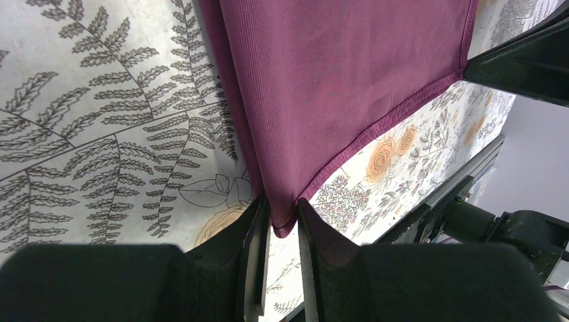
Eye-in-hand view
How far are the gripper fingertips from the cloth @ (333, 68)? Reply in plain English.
Distance from the claw tips to the cloth @ (333, 68) is estimated at 7.3 cm.
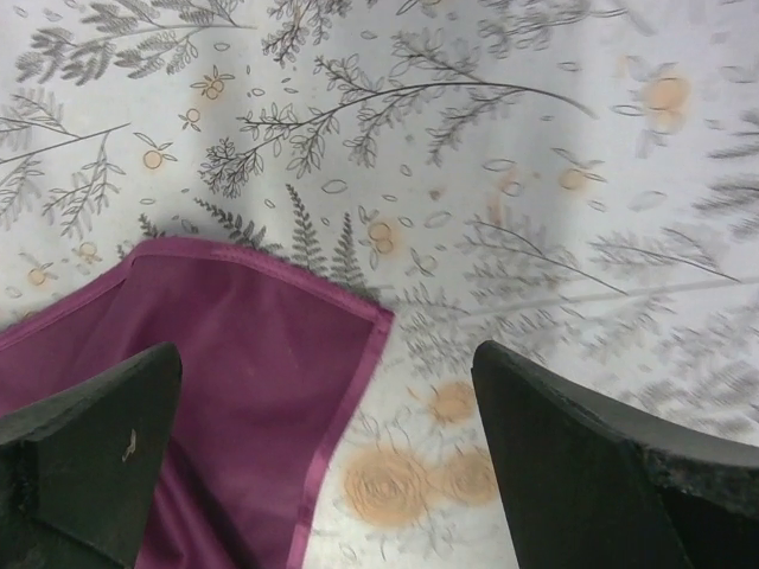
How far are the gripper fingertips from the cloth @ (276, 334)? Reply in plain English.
Distance from the claw tips to the cloth @ (276, 334) is estimated at 9.0 cm.
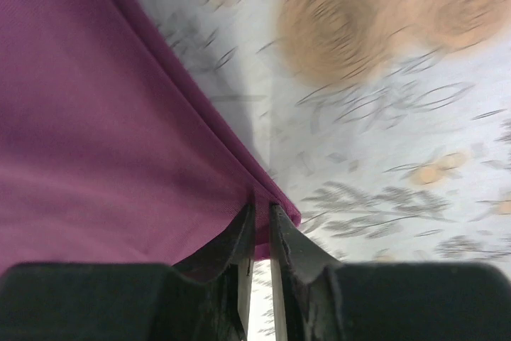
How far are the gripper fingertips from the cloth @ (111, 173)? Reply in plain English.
Distance from the claw tips to the cloth @ (111, 173) is estimated at 7.3 cm.
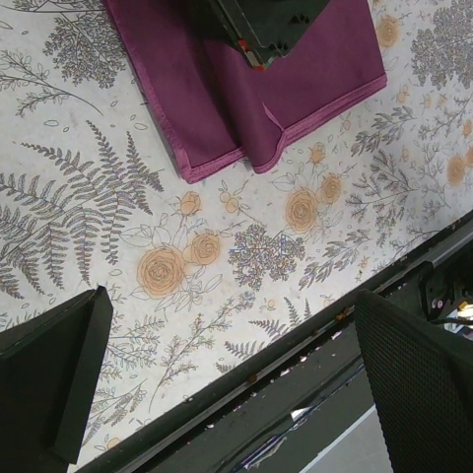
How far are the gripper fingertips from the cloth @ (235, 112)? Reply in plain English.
Distance from the claw tips to the cloth @ (235, 112) is estimated at 20.7 cm.
